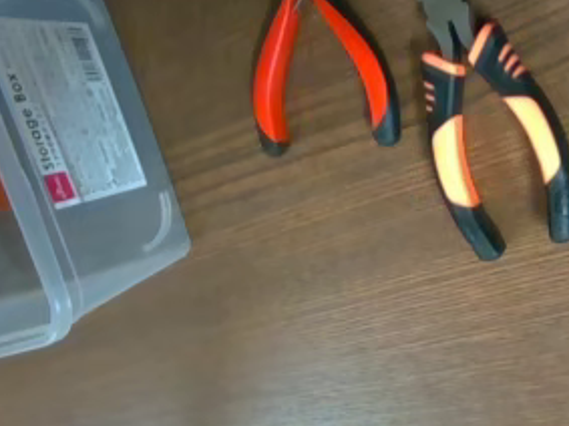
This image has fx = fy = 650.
the point at x=37, y=246 range from camera	276 mm.
the point at x=21, y=47 depth	299 mm.
lens-to-point at x=55, y=119 distance	302 mm.
the point at x=525, y=276 z distance from camera	275 mm.
shallower of the point at x=262, y=95 and the point at x=55, y=346	The point at x=262, y=95.
estimated depth of the point at x=262, y=282	352 mm.
Distance (the point at x=525, y=276, the point at x=37, y=246)	202 mm.
